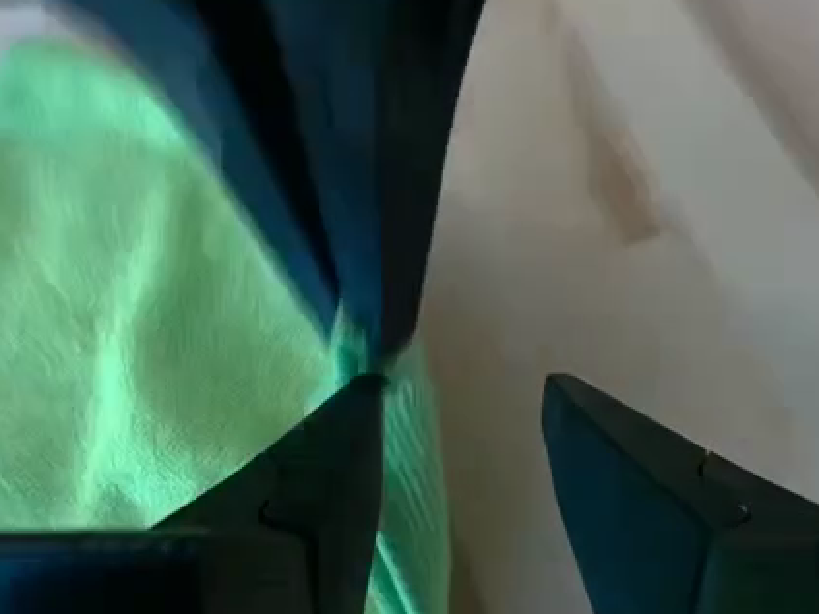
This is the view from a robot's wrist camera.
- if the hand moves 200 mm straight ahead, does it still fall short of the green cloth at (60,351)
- no
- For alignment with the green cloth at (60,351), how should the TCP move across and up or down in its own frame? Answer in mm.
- left by 129 mm / down by 32 mm
